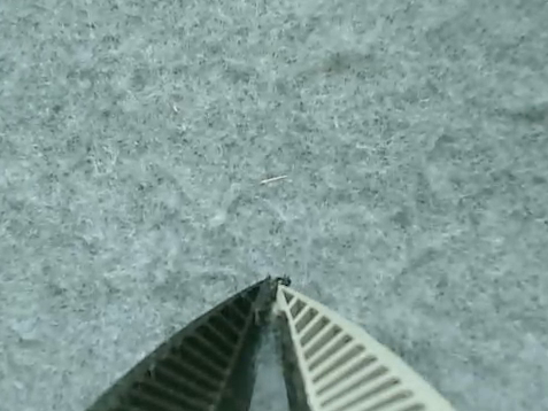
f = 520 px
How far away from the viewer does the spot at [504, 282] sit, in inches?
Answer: 5.0 in.
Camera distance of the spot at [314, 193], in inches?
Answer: 5.5 in.
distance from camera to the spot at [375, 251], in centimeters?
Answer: 13.4 cm.
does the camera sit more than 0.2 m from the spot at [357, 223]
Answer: No.
